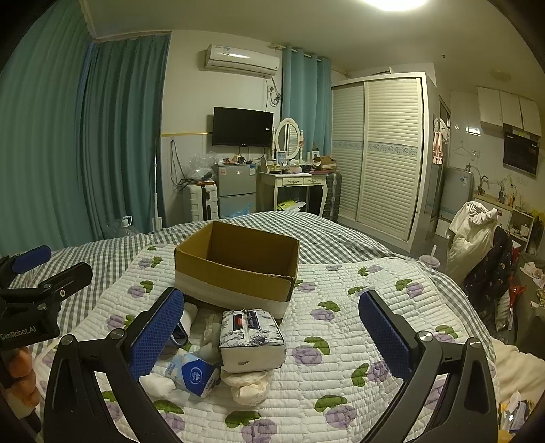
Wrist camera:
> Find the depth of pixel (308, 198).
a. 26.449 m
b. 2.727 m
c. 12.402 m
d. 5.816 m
b
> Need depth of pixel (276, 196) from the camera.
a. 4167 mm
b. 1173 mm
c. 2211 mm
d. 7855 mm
c
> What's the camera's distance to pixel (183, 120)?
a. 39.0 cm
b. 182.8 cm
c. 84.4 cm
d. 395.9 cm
b
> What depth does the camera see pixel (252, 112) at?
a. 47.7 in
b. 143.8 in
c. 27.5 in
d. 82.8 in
d
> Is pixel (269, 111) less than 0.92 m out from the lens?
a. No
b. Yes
a
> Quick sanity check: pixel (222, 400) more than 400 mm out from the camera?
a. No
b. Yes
a
